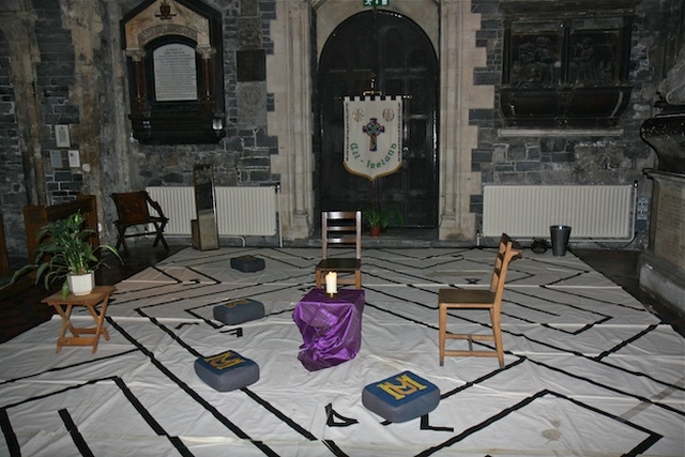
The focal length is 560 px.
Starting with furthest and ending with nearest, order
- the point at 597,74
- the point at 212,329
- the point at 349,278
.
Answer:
the point at 597,74 → the point at 349,278 → the point at 212,329

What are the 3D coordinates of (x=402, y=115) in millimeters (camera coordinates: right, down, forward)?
(777, -1457, 7152)

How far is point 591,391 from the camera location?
3.00 meters

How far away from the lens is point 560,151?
22.2 ft

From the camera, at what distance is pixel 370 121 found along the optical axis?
7000mm

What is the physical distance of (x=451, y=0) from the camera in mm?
6625

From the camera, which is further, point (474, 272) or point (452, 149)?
point (452, 149)

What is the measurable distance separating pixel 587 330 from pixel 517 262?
2074 mm

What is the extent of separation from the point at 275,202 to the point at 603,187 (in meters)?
4.02

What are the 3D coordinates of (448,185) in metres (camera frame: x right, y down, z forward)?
(1.33, -0.54, 6.98)

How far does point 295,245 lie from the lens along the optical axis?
718 cm

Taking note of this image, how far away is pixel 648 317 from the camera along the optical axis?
4.16 m

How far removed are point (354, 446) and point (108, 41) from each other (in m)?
6.36

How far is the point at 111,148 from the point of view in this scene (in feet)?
23.2

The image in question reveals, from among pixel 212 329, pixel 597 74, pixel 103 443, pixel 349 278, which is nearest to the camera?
pixel 103 443

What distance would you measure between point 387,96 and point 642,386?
4765 mm

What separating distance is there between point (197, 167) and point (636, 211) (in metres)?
5.32

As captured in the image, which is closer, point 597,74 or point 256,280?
point 256,280

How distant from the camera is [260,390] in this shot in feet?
10.0

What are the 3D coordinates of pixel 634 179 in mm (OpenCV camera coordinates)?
(3496, -590, 6676)

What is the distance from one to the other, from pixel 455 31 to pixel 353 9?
1.48 m

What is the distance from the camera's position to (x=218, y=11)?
22.7 ft

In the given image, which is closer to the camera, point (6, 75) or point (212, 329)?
point (212, 329)
